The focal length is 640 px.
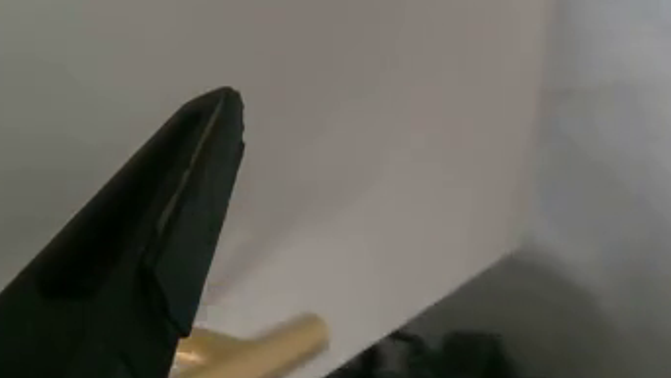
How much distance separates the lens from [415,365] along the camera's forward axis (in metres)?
0.538

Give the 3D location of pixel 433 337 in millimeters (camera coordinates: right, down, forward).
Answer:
(116, 171, 755)

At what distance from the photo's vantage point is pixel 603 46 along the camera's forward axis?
64.3cm

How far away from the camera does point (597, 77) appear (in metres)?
0.648

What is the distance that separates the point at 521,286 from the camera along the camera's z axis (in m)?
0.699

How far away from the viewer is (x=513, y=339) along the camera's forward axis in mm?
705

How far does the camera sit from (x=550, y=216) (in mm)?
680

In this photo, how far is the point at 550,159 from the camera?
0.679 m

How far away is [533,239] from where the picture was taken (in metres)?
0.692

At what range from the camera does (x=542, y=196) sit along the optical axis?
0.685 meters
